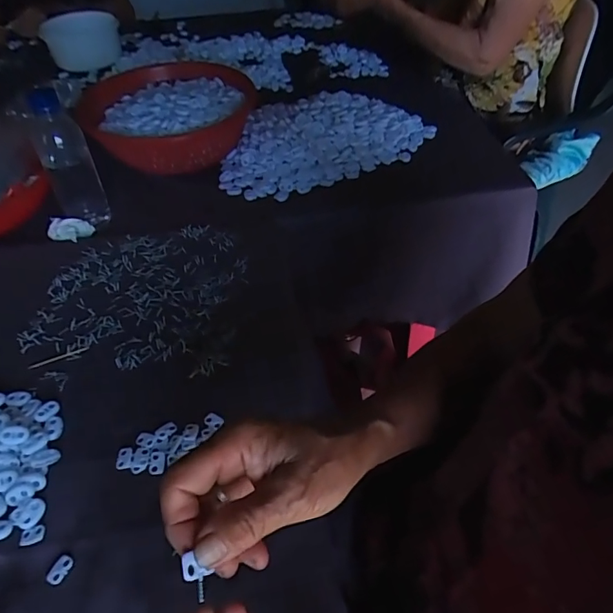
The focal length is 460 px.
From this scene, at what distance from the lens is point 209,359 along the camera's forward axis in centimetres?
46.3

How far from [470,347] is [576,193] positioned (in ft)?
2.649

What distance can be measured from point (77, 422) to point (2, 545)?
106mm

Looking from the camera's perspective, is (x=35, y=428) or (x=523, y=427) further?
(x=35, y=428)

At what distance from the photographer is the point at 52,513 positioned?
1.192ft

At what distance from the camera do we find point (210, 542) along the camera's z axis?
0.713 feet

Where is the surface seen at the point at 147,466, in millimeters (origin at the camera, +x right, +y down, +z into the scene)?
(-134, 135, 390)

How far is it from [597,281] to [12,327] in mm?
532

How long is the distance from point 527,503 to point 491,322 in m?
0.165

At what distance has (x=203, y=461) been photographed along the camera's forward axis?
0.230 meters

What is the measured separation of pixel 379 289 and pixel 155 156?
38.2cm

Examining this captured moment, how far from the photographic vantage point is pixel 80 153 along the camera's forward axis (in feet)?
1.929

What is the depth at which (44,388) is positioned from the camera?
44.3 centimetres

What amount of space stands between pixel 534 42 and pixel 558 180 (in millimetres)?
287

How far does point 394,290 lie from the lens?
0.743m

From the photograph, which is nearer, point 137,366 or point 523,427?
point 523,427

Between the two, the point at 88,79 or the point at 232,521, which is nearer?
the point at 232,521

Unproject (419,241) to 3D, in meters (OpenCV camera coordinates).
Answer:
(0.167, -0.096, 0.686)

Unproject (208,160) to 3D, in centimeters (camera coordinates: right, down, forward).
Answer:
(-14.6, -21.8, 68.8)

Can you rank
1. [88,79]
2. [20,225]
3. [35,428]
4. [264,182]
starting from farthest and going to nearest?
[88,79] → [264,182] → [20,225] → [35,428]

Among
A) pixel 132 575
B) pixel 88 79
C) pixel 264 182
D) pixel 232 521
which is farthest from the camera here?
pixel 88 79

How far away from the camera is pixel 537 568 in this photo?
219 mm

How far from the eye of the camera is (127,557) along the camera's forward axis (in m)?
0.343
